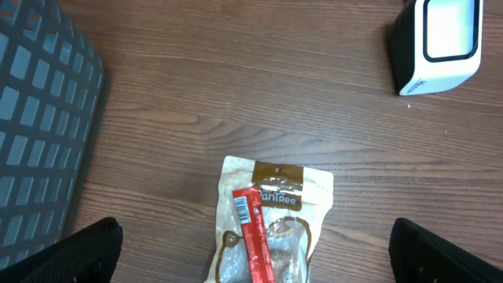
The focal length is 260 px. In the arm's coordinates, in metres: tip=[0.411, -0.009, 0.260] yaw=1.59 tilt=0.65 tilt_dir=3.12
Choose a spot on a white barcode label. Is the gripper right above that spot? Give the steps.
White barcode label: at (240, 200)
Spot straight below the gripper: (245, 205)
Offset right in the picture ≈ -0.007 m
Offset up in the picture ≈ 0.005 m
Picture right, in the arm's axes = (cos(yaw), sin(yaw)) = (cos(1.59), sin(1.59)) = (-0.019, 1.000)
Picture up, in the arm's axes = (-sin(yaw), cos(yaw)) = (-1.000, -0.019)
Move = offset right × picture right + offset up × picture up = -0.007 × (-0.019, 1.000) + 0.005 × (-1.000, -0.019) = (-0.005, -0.007) m
Target = tip + move = (0.411, -0.009) + (-0.005, -0.007) = (0.406, -0.016) m
Distance to move = √((-0.005)² + (-0.007)²) = 0.009 m
Lined up (within 0.02 m)? 0.009 < 0.02, so yes
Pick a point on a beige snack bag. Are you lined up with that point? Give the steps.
Beige snack bag: at (295, 187)
Spot straight below the gripper: (245, 205)
Offset right in the picture ≈ 0.068 m
Offset up in the picture ≈ 0.023 m
Picture right, in the arm's axes = (cos(yaw), sin(yaw)) = (cos(1.59), sin(1.59)) = (-0.019, 1.000)
Picture up, in the arm's axes = (-sin(yaw), cos(yaw)) = (-1.000, -0.019)
Move = offset right × picture right + offset up × picture up = 0.068 × (-0.019, 1.000) + 0.023 × (-1.000, -0.019) = (-0.024, 0.068) m
Target = tip + move = (0.411, -0.009) + (-0.024, 0.068) = (0.387, 0.059) m
Distance to move = √((-0.024)² + 0.068²) = 0.072 m
Lined up (within 0.02 m)? 0.072 ≥ 0.02, so no
